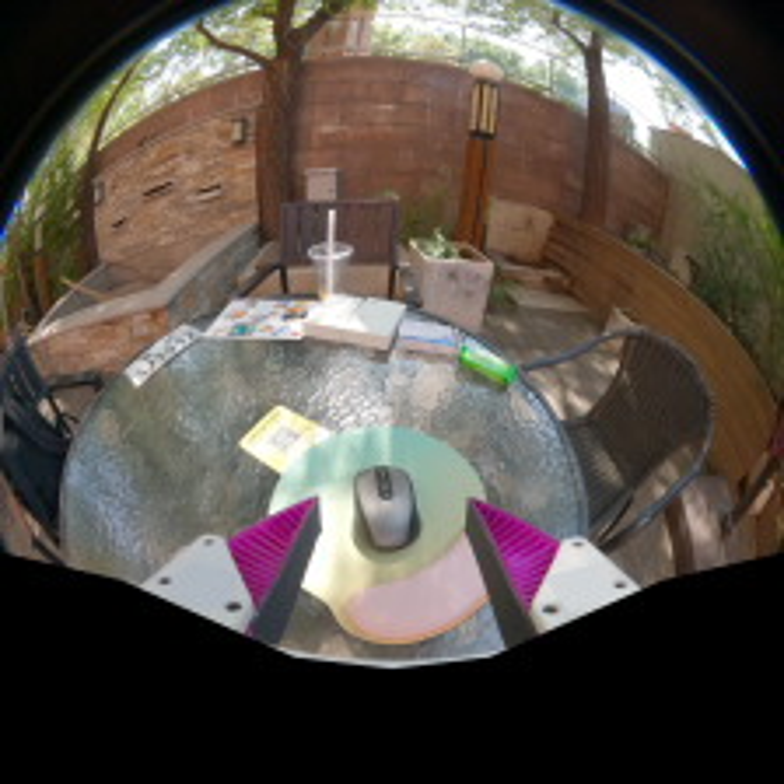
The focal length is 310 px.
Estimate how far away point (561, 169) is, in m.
2.49
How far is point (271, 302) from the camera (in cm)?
59.7
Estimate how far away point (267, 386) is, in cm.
41.5
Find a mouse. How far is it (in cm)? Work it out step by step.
Location: (386, 502)
Edges: (360, 512), (415, 501)
Apparent size = sqrt((415 - 360)^2 + (512 - 501)^2) = 56 px
Real size: about 5.0 cm
Distance = focal length * real size / apparent size = 310 * 5.0 / 56 = 27.7 cm
